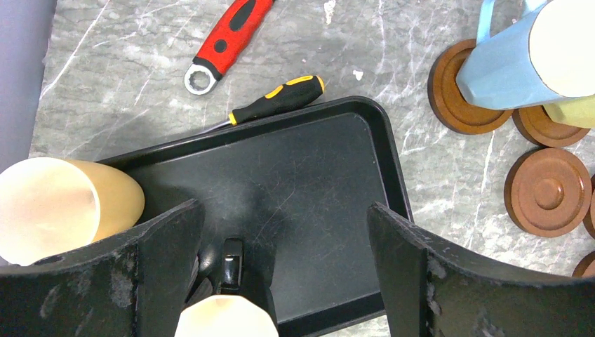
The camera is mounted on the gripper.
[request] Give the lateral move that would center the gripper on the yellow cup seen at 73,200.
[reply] Left by 20.1cm.
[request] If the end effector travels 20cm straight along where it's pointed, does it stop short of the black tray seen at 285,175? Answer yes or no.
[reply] No.
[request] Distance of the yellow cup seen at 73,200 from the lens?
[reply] 27.7cm.
